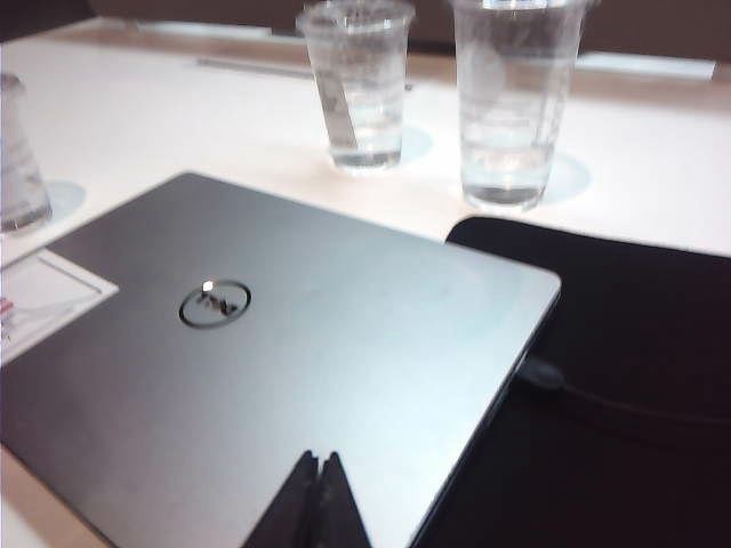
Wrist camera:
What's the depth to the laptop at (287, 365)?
25.3 cm
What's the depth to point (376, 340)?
26.1 cm
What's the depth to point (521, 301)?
27.4 cm
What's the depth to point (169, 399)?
24.3 cm
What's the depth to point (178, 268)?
32.4 cm
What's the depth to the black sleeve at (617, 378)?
25.1 cm
